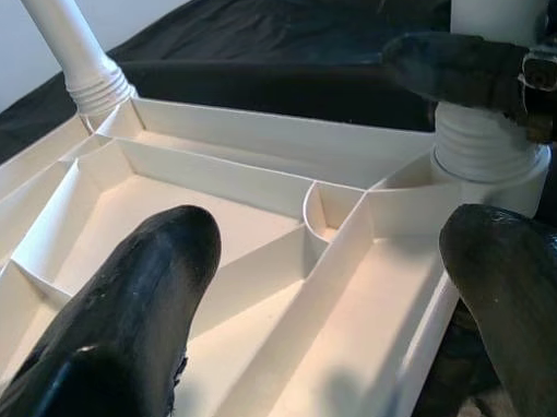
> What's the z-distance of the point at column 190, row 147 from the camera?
The depth is 35.0 centimetres.
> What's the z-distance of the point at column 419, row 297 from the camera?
The depth is 18.9 centimetres.
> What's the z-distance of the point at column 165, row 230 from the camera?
The depth is 8.6 centimetres.
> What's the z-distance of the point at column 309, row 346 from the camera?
The depth is 18.9 centimetres.
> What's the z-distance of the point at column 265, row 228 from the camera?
The depth is 25.3 centimetres.
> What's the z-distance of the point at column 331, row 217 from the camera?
The depth is 23.5 centimetres.
